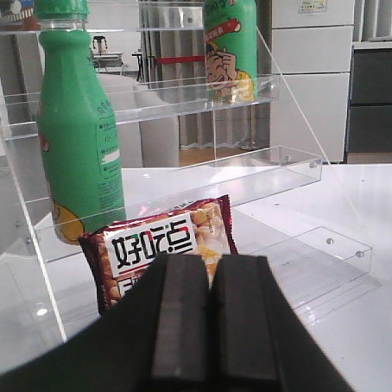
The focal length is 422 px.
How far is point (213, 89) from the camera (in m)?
0.497
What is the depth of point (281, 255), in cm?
55.2
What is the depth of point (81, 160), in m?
0.354
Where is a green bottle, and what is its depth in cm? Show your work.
Location: (78, 139)
Edge pixels: (37, 124), (114, 112)
Apparent size = sqrt((114 - 37)**2 + (124 - 112)**2) = 78 px
Physical size ~ 6.2 cm
Depth = focal length * physical size / apparent size = 422 * 6.2 / 78 = 33.5 cm
